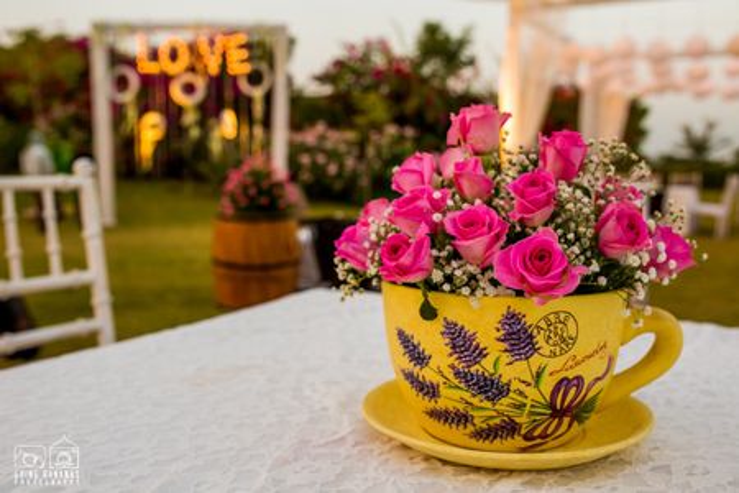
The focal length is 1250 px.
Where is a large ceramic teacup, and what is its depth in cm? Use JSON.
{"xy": [518, 365], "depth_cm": 84.2}
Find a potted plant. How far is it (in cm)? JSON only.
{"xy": [516, 283], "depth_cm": 80.3}
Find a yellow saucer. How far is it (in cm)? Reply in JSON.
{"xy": [573, 452], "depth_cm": 85.3}
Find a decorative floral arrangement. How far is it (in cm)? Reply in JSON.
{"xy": [516, 221], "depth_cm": 82.2}
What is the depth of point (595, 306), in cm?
84.7
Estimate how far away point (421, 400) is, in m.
0.892
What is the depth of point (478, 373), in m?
0.849
